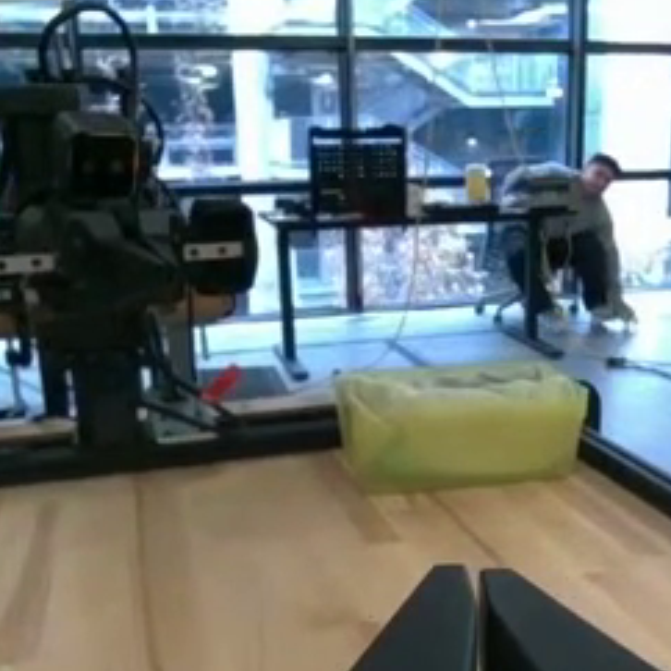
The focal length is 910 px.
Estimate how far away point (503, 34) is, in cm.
430.5
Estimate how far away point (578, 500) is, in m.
0.655
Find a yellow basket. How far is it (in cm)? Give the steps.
Location: (472, 425)
Endpoints: (344, 435), (582, 419)
Size in pixels = √((582 - 344)² + (435 - 419)²) = 239 px
Actual size ≈ 18.1 cm
Depth = focal length × actual size / size in pixels = 910 × 18.1 / 239 = 68.9 cm
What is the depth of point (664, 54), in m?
4.489
